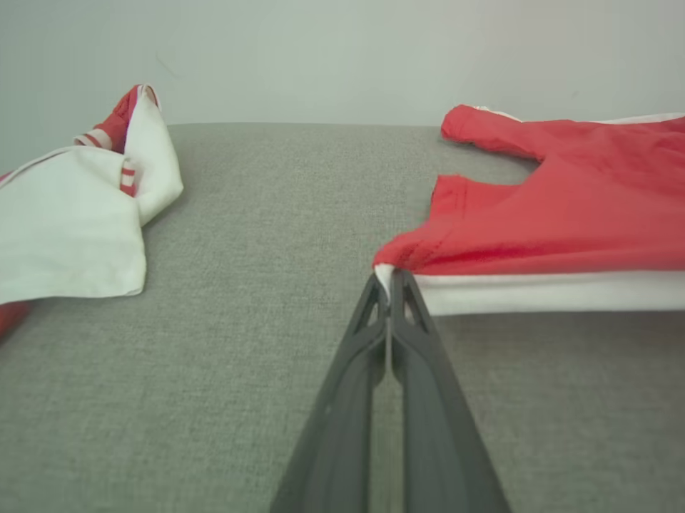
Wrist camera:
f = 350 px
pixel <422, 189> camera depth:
0.239 metres
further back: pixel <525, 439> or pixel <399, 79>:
pixel <399, 79>
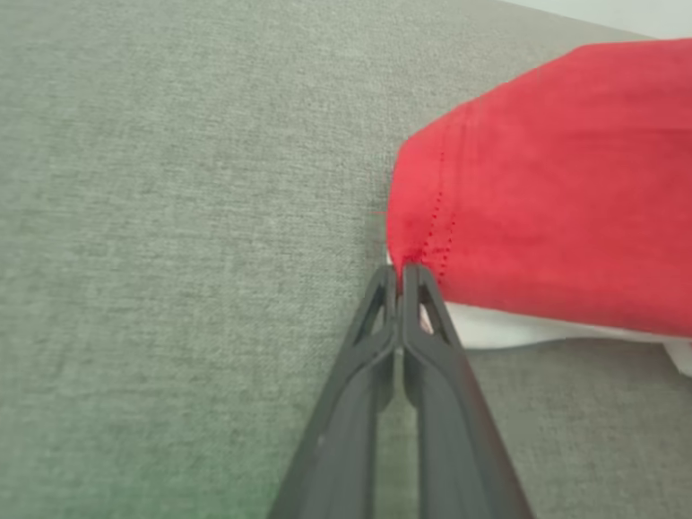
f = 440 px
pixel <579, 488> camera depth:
0.106 metres
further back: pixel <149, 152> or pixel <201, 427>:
pixel <149, 152>
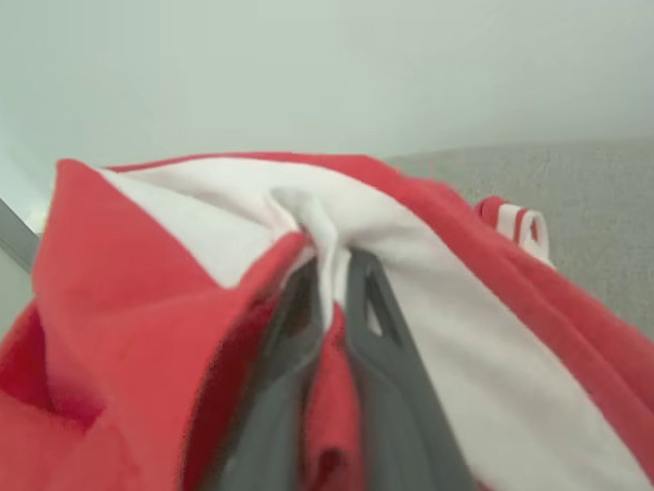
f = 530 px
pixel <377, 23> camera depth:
0.465 metres
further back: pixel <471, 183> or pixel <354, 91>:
pixel <354, 91>
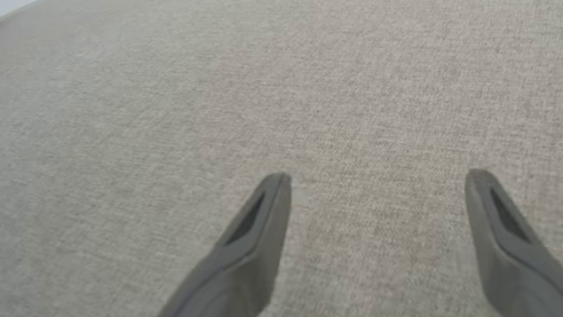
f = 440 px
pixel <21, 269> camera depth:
0.165 metres
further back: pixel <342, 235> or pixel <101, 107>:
pixel <101, 107>
